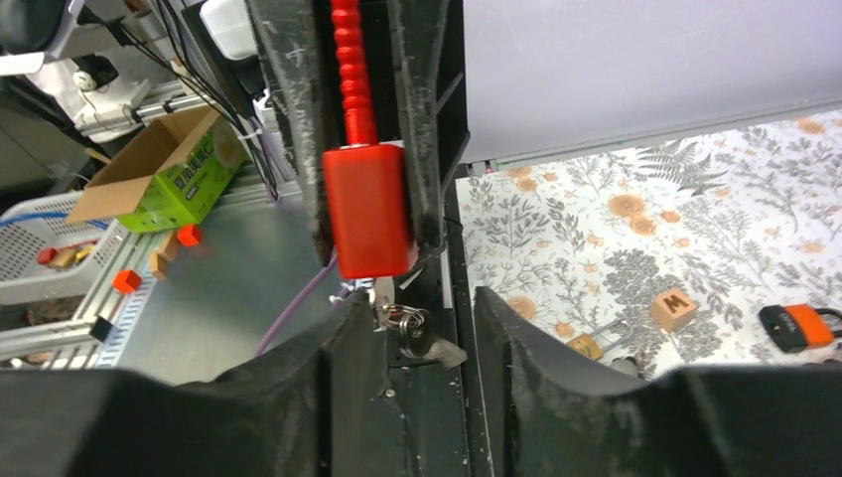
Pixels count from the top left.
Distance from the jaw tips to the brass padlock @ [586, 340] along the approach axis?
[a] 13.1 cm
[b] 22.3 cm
[a] 13.1 cm
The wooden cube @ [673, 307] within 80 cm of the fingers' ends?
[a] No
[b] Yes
[b] Yes
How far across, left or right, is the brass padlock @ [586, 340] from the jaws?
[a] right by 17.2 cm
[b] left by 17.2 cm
[a] right by 17.2 cm
